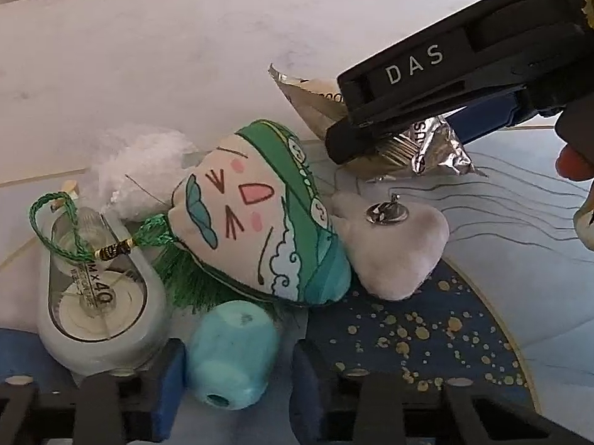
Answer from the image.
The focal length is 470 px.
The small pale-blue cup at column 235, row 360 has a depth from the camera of 13.3 centimeters.
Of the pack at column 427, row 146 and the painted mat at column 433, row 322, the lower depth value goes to the painted mat.
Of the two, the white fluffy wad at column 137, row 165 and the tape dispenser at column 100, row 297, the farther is the white fluffy wad.
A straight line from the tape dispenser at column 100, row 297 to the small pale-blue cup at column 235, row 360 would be 6.2 centimeters long.
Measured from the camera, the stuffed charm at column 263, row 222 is 16.2 centimeters away.
